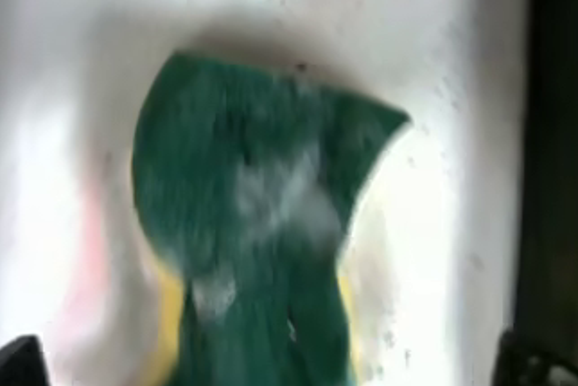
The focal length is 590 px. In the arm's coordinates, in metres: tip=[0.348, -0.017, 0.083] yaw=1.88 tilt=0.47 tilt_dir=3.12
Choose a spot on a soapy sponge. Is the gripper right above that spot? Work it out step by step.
Soapy sponge: at (259, 142)
Where the gripper would land: (233, 284)
Error right in the picture ≈ 0.006 m
Error up in the picture ≈ 0.037 m
Picture right, in the arm's axes = (cos(yaw), sin(yaw)) = (cos(1.88), sin(1.88)) = (-0.304, 0.953)
Picture up, in the arm's axes = (-sin(yaw), cos(yaw)) = (-0.953, -0.304)
Move = error right × picture right + error up × picture up = 0.006 × (-0.304, 0.953) + 0.037 × (-0.953, -0.304) = (-0.037, -0.006) m
Target = tip + move = (0.348, -0.017) + (-0.037, -0.006) = (0.311, -0.023) m
Distance to move = √((-0.037)² + (-0.006)²) = 0.037 m
Lined up (within 0.02 m)? 0.037 ≥ 0.02, so no
